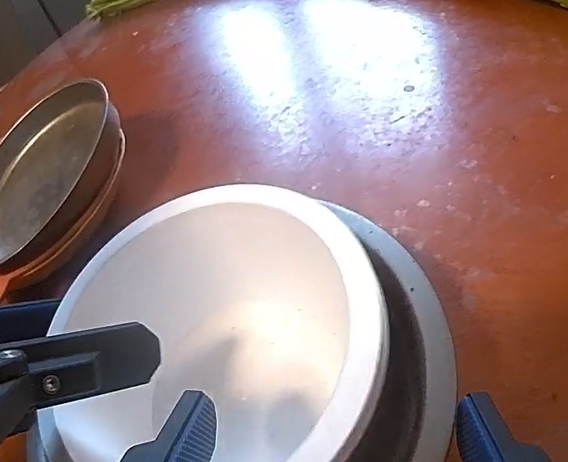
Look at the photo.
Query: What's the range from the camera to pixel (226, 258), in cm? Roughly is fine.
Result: 16 centimetres
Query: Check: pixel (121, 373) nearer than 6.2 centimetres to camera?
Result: no
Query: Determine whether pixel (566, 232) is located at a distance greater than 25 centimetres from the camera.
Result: no
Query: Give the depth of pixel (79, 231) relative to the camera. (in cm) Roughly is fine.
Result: 23 centimetres
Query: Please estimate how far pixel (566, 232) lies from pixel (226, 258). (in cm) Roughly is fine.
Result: 14 centimetres
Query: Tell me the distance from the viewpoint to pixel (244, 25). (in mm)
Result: 413 millimetres
